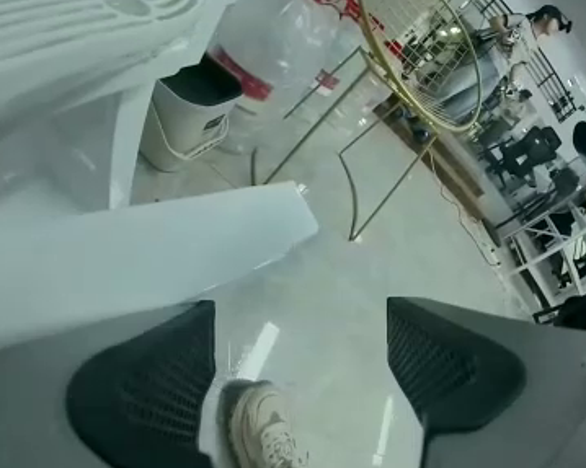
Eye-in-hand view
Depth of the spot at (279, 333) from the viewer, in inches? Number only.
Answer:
21.5
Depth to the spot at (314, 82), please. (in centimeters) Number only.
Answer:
83.9
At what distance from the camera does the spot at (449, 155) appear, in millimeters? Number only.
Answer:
2091
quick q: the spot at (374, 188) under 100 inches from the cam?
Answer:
Yes.
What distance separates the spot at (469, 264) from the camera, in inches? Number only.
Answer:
58.7
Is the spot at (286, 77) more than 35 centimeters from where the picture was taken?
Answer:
Yes.
